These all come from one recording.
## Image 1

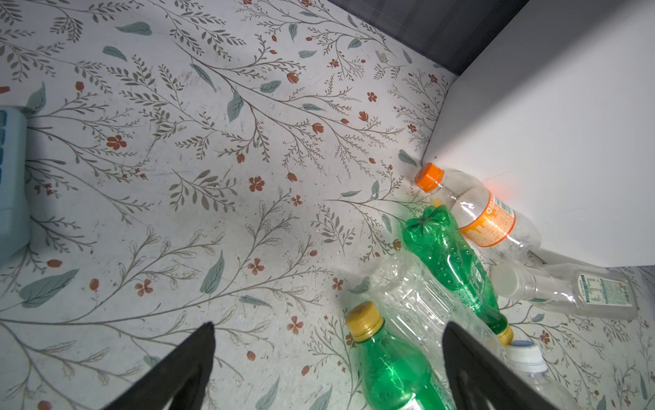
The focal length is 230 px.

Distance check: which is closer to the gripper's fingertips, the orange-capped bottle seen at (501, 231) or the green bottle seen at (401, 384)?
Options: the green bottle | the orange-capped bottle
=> the green bottle
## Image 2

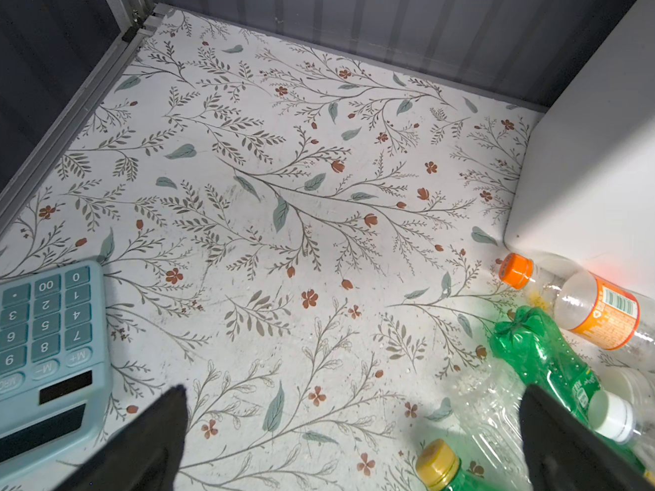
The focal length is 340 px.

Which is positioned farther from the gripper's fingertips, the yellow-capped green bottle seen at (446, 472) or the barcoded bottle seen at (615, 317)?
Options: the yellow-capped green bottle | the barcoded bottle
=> the barcoded bottle
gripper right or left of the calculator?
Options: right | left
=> right
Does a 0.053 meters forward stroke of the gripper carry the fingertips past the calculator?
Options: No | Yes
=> No
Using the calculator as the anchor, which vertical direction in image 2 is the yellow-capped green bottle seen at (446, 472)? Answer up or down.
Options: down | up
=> down
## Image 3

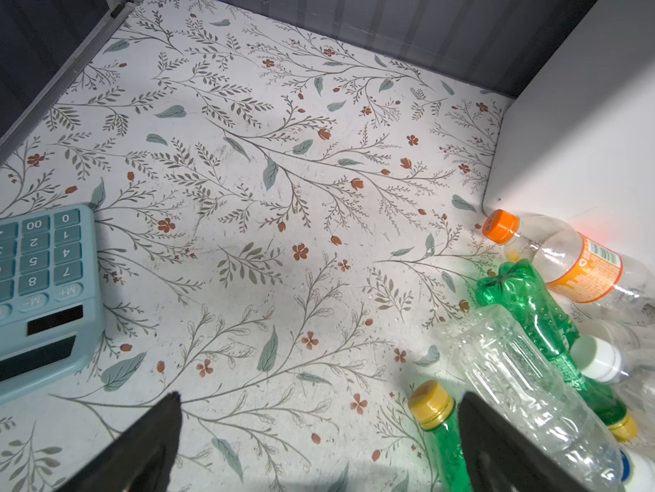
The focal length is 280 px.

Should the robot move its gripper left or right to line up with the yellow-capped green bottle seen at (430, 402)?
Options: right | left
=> right
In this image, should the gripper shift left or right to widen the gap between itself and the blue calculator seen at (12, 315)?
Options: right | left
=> right
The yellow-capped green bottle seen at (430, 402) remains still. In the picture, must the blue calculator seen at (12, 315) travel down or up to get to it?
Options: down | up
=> down
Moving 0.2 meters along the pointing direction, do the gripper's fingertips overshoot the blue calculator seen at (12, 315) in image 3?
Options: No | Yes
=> Yes
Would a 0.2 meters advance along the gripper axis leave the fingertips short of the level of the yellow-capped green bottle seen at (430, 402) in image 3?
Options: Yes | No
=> No
